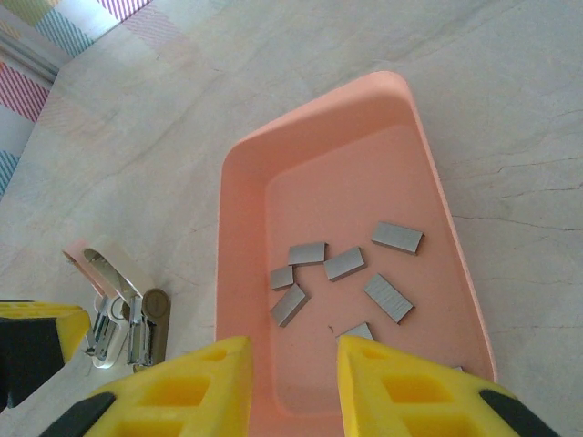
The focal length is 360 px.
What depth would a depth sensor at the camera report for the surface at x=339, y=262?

Somewhere near 21.2 centimeters.

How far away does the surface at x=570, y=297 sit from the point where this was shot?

The depth is 15.3 centimeters.

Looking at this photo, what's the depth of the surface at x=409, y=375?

Estimated at 6.9 centimeters.

